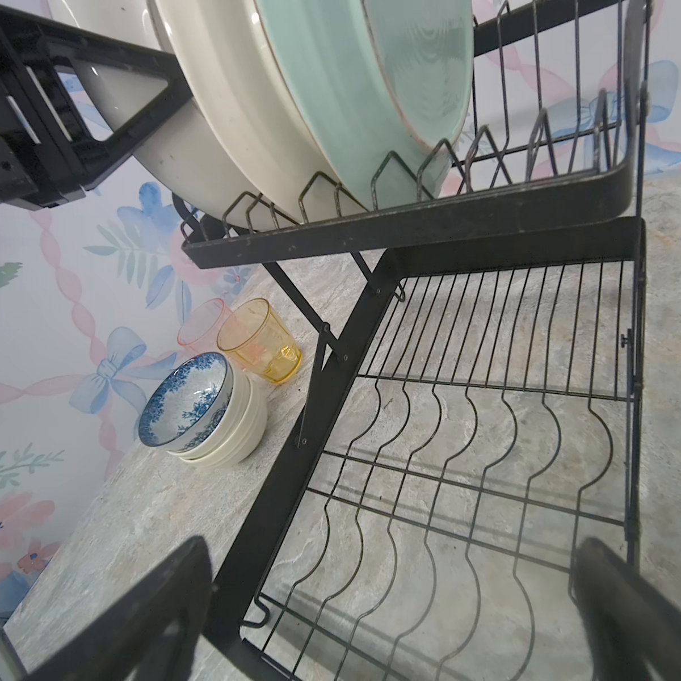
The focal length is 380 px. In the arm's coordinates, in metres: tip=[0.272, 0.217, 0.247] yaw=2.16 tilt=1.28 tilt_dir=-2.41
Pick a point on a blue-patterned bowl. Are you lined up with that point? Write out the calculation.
Blue-patterned bowl: at (185, 407)
Going straight down, the gripper lands at: (542, 669)
Offset right in the image ≈ -0.343 m
Offset up in the image ≈ 0.243 m
Image right, in the arm's axes = (cos(yaw), sin(yaw)) = (cos(2.16), sin(2.16)) = (-0.556, 0.831)
Image up, in the arm's axes = (-sin(yaw), cos(yaw)) = (-0.831, -0.556)
Move = offset right × image right + offset up × image up = -0.343 × (-0.556, 0.831) + 0.243 × (-0.831, -0.556) = (-0.011, -0.420) m
Target = tip + move = (0.272, 0.217) + (-0.011, -0.420) = (0.261, -0.203) m
Length of the move = √((-0.011)² + (-0.420)²) = 0.420 m
Lined up (within 0.02 m)? 0.420 ≥ 0.02, so no
